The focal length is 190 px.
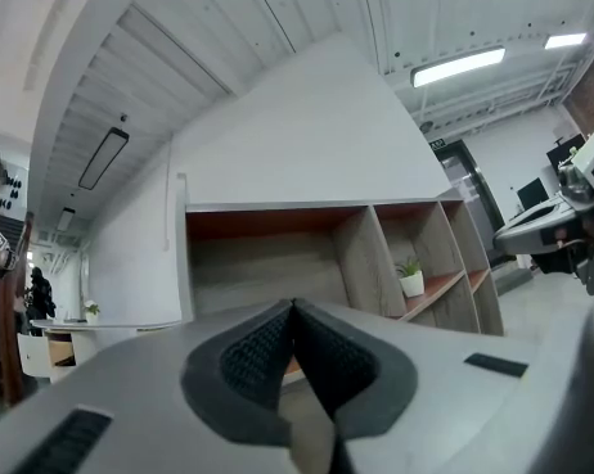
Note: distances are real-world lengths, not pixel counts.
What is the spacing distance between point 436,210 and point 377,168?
1.454 ft

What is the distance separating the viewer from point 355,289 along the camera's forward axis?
0.40m

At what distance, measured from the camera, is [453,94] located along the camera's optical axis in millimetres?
1774

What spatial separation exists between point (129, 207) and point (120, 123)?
0.99 meters

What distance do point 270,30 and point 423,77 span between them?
4.545ft

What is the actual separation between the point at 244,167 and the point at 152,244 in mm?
1154

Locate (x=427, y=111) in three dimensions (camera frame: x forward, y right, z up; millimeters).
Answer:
(2002, 1798, 1625)

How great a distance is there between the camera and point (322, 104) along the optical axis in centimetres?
101.9

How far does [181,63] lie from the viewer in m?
1.02

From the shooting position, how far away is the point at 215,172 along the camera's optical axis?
1.29 m

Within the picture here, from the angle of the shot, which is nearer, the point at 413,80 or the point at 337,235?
the point at 337,235

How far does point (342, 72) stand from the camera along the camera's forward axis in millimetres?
992

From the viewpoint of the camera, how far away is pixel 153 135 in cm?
159.7

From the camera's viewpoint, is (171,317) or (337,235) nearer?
(337,235)

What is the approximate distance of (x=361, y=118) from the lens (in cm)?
91.3

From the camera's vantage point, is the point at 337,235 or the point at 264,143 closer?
the point at 337,235

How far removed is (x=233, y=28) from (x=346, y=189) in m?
1.44

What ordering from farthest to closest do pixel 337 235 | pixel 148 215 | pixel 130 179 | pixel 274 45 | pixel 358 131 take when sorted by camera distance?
pixel 130 179 → pixel 148 215 → pixel 274 45 → pixel 358 131 → pixel 337 235

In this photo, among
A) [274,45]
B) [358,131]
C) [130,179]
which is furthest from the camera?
[130,179]

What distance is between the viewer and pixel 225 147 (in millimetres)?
1289

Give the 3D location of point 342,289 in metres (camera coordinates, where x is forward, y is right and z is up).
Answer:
(0.425, 0.100, -0.117)

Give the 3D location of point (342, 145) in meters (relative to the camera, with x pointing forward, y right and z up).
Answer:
(0.938, 0.247, 0.477)

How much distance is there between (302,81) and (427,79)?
1217 mm
